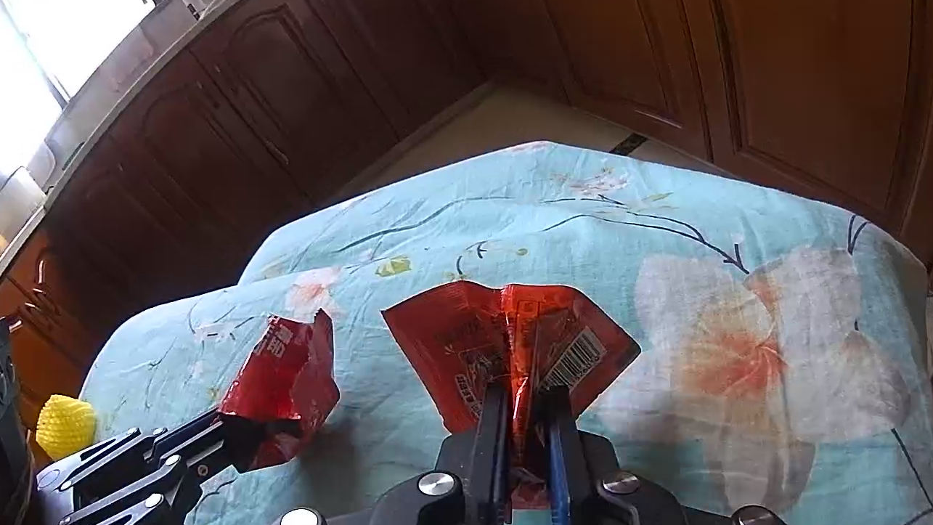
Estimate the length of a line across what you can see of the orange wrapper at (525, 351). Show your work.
Actual size ≈ 5.1 cm
Edges: (446, 424), (586, 297)
Size in the image = √((586 − 446)² + (424 − 297)²) = 189 px
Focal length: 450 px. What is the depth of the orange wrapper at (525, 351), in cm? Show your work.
Depth = focal length × actual size / size in the image = 450 × 5.1 / 189 = 12.1 cm
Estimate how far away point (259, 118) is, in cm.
106.2
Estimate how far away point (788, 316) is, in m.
0.128
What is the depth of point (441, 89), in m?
1.272
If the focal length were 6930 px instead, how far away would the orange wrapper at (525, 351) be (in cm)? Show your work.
Depth = focal length × actual size / size in the image = 6930 × 5.1 / 189 = 187.0 cm
